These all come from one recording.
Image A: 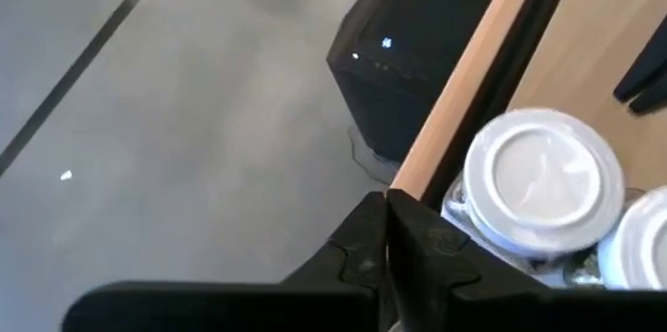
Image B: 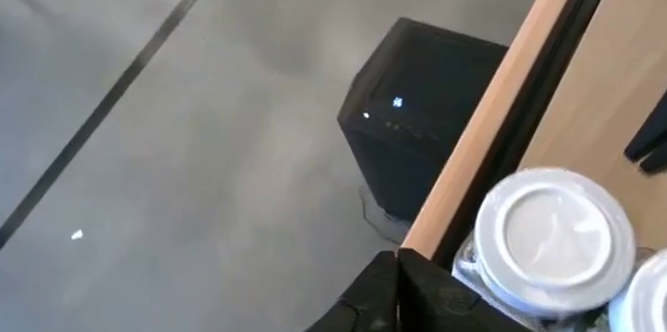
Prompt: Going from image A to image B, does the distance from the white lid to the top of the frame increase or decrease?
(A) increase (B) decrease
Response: (A)

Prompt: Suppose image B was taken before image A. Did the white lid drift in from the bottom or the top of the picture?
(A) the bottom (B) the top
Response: (A)

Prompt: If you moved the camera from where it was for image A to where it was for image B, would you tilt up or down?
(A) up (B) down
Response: (A)

